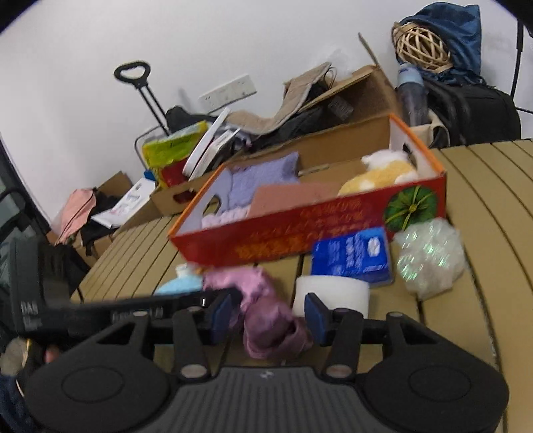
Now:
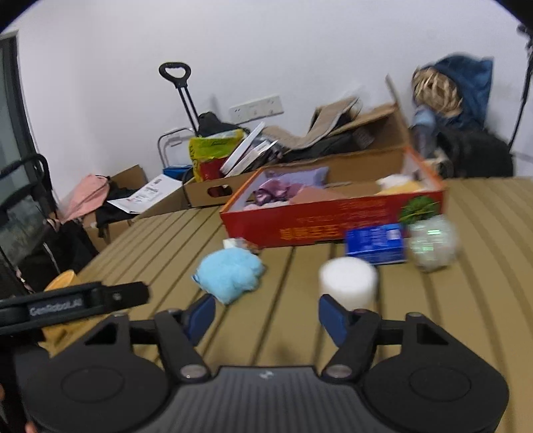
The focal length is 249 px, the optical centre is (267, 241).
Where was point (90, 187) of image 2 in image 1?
[78, 202]
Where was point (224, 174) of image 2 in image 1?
[187, 176]
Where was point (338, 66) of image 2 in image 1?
[306, 33]
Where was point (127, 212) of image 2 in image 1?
[109, 227]
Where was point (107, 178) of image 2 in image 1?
[93, 190]
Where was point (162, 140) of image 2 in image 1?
[138, 142]
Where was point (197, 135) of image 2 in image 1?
[164, 134]
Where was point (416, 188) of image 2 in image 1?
[406, 170]
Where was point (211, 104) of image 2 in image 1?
[179, 97]
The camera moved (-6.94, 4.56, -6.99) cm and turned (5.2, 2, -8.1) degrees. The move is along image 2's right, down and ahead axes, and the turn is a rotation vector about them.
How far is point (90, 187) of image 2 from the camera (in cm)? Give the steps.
In image 1: (78, 202)
Lens distortion: too large to triangulate
Depth ≈ 130.4 cm
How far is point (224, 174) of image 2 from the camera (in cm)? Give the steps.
In image 1: (187, 176)
Lens distortion: small
Corrected for the turn = (187, 176) rotated by (-5.2, -2, 8.1) degrees = (187, 188)
Shift in x = 187 − 224 = -37 px
Pixels from centre = 187 − 267 = -80 px
Depth = (focal length × move right − pixels from centre × move ahead) ÷ shift = (249 × (-6.94) − (-80) × (-6.99)) ÷ (-37) = (-1728.06 − 559.2) ÷ (-37) = -2287.26 ÷ (-37) = 61.8 cm
